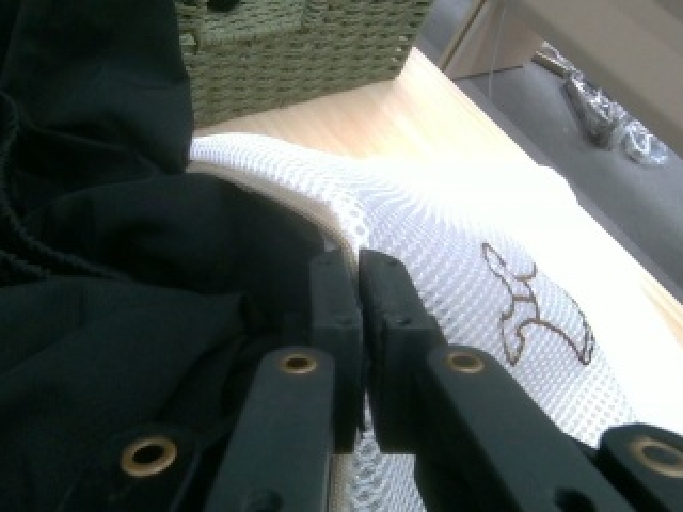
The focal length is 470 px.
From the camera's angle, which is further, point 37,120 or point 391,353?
point 37,120

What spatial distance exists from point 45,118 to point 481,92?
1.854 metres

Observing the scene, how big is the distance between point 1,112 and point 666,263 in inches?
74.54

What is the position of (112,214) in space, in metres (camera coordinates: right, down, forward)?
(-0.086, -0.016, 0.167)

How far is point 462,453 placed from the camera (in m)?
0.060

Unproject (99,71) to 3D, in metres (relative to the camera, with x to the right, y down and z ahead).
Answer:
(-0.099, -0.075, 0.181)

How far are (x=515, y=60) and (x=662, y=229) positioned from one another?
835 millimetres

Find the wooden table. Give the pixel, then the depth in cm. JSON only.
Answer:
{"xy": [413, 118], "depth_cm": 44.2}

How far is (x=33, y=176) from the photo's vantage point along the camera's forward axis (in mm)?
183

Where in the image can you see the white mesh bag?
[453,214]

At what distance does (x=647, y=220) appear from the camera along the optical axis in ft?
5.622

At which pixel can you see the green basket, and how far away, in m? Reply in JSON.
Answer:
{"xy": [306, 54], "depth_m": 0.361}

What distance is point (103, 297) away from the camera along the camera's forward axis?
5.81 inches

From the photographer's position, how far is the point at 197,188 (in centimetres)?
17.0

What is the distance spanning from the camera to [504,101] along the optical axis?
6.049ft

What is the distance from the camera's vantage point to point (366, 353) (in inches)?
3.42

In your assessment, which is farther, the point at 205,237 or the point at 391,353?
the point at 205,237

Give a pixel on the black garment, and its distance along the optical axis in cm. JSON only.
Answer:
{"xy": [18, 321], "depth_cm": 13.4}

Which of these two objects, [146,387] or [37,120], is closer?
[146,387]

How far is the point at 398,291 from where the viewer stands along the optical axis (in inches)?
3.58

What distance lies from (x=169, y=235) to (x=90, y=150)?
54mm
